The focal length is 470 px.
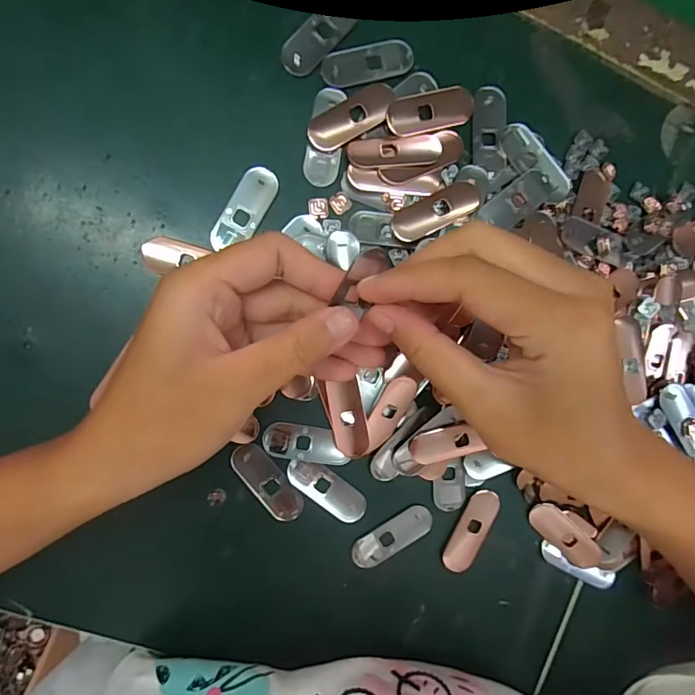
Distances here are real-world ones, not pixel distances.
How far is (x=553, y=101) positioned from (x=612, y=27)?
0.189 feet

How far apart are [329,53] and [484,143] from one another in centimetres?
9.6

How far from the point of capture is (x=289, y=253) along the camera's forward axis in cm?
18.7

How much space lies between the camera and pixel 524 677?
28.7cm

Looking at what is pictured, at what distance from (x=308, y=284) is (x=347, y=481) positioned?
124 mm

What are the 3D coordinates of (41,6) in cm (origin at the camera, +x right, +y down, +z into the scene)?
(-31.8, -35.4, 48.7)

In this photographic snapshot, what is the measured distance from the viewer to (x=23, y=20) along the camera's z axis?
475 mm

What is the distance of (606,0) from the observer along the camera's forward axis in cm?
26.8

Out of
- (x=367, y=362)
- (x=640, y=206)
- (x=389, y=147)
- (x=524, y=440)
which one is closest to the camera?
(x=524, y=440)

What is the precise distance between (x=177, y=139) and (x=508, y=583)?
0.657 m

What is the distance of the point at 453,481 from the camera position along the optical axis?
269 millimetres

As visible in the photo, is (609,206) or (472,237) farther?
(609,206)

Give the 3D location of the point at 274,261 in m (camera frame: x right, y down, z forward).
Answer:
(-0.029, -0.034, 0.185)

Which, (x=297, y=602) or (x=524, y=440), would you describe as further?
(x=297, y=602)

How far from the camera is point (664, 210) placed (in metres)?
0.277

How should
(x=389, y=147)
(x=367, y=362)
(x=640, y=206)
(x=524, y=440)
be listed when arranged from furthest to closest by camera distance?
(x=640, y=206)
(x=389, y=147)
(x=367, y=362)
(x=524, y=440)

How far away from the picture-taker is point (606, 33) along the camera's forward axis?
27.0 centimetres

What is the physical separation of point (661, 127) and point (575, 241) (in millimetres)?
94

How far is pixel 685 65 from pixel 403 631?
37.2 centimetres

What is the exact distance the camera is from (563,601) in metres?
0.287

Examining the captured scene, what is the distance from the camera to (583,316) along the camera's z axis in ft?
0.490

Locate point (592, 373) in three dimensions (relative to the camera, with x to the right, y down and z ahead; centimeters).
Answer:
(8.0, 0.9, 15.4)

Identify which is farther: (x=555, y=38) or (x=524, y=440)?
(x=555, y=38)
